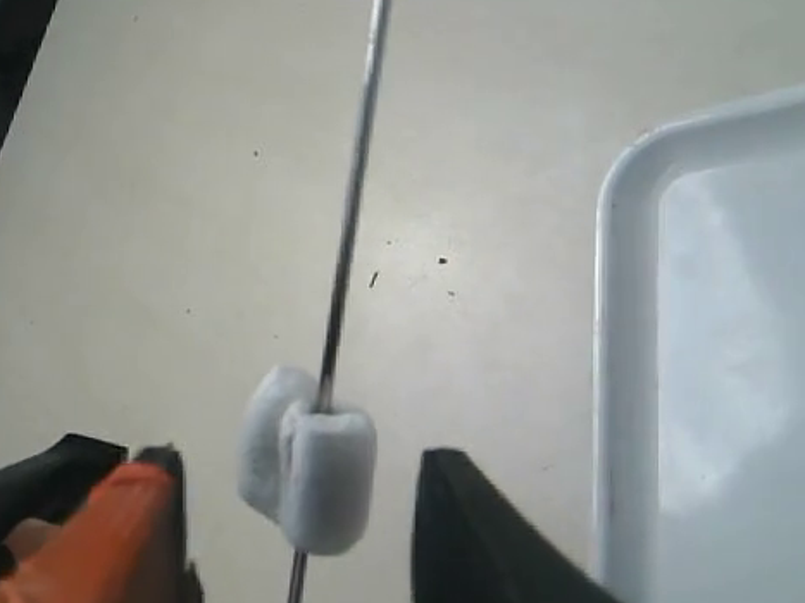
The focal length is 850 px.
remaining stroke from fingertips to the tray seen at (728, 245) (cm): 16.9
left or right from the jaws to the tray: right
